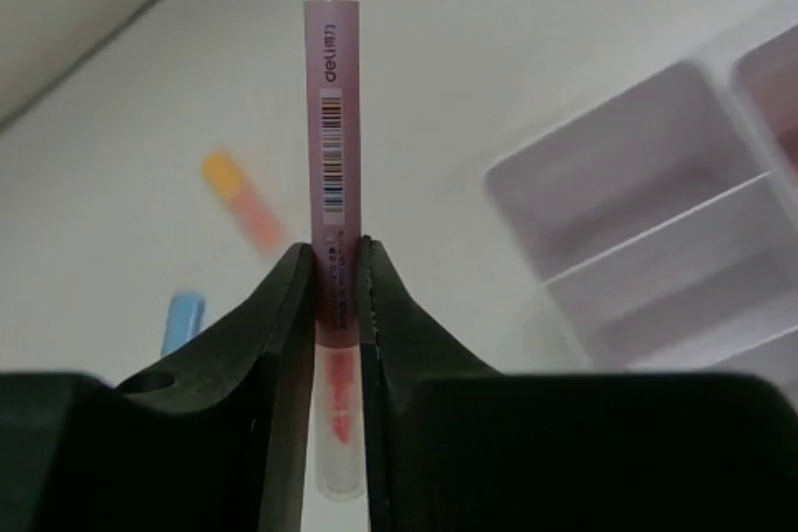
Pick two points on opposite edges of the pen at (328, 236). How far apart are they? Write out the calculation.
Real size ≈ 1.0 cm
Endpoints: (311, 237), (359, 236)
Size in the image = √((359 − 311)² + (237 − 236)²) = 48 px
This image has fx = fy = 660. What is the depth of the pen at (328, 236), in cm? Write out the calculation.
Depth = focal length × real size / size in the image = 660 × 1.0 / 48 = 13.8 cm
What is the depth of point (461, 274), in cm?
40.0
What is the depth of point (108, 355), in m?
0.521
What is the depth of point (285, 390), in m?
0.090
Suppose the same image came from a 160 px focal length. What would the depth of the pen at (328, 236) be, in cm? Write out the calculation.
Depth = focal length × real size / size in the image = 160 × 1.0 / 48 = 3.3 cm
